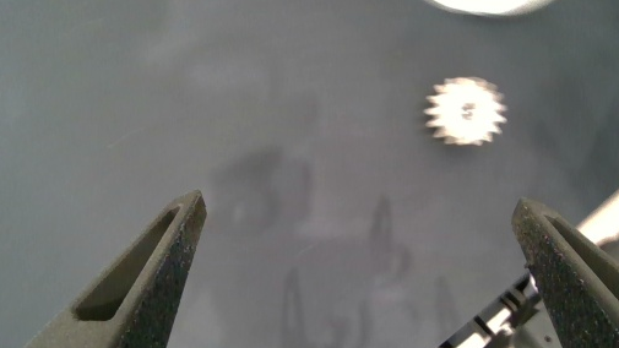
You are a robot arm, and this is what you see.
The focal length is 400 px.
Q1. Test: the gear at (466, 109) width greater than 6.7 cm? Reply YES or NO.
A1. NO

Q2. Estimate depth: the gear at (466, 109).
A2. around 25.6 cm

